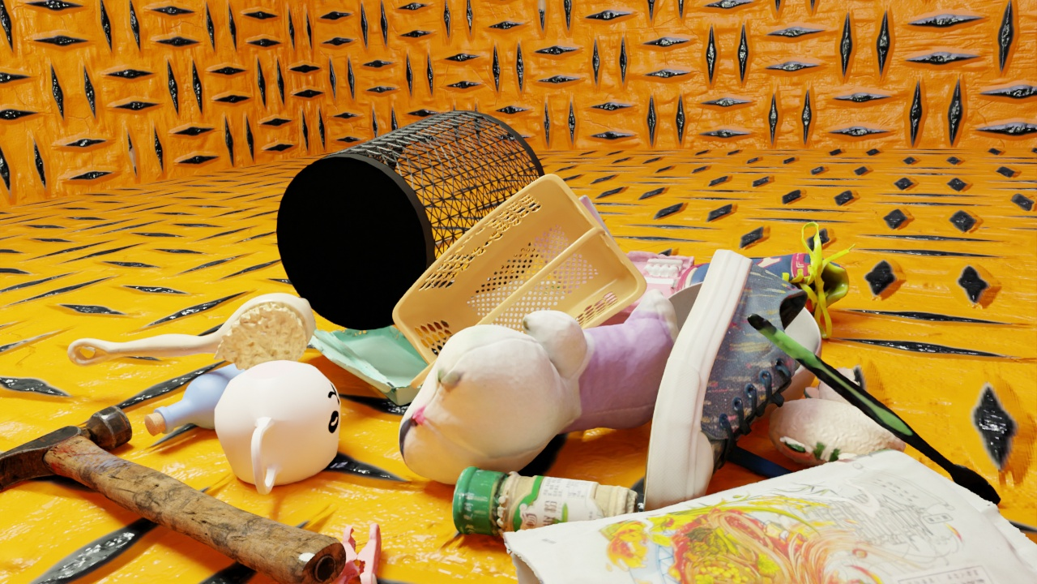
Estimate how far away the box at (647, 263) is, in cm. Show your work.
Edge pixels: (584, 194), (610, 325)
Real span: about 14.2 cm
Apparent span = sqrt((610 - 584)^2 + (325 - 194)^2) = 134 px
Focal length: about 740 px
Depth = focal length * real span / apparent span = 740 * 14.2 / 134 = 78.4 cm
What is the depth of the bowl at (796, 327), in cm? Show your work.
Edge pixels: (682, 289), (814, 381)
Real span: about 13.3 cm
Apparent span = sqrt((814 - 682)^2 + (381 - 289)^2) = 161 px
Depth = focal length * real span / apparent span = 740 * 13.3 / 161 = 61.1 cm
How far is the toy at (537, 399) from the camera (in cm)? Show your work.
Edge pixels: (401, 419), (669, 355)
Real span: about 19.7 cm
Apparent span = sqrt((669 - 401)^2 + (419 - 355)^2) = 276 px
Depth = focal length * real span / apparent span = 740 * 19.7 / 276 = 52.8 cm
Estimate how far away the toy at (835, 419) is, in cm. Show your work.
Edge pixels: (769, 418), (905, 447)
Real span: about 9.6 cm
Apparent span = sqrt((905 - 769)^2 + (447 - 418)^2) = 139 px
Depth = focal length * real span / apparent span = 740 * 9.6 / 139 = 51.1 cm
